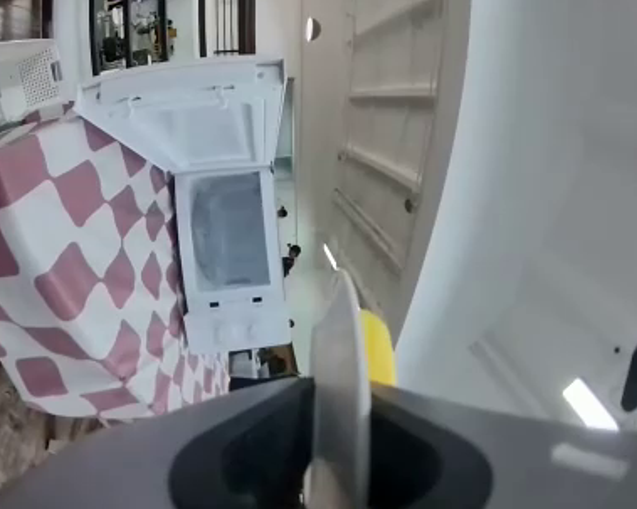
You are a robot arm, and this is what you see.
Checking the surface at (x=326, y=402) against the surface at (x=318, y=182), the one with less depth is the surface at (x=326, y=402).
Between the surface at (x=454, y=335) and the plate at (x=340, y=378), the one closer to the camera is the plate at (x=340, y=378).
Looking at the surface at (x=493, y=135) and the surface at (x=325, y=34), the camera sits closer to the surface at (x=493, y=135).
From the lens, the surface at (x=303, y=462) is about 9 cm away.
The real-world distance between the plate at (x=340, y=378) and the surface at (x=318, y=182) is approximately 618 cm.
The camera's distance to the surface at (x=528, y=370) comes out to 226 cm.
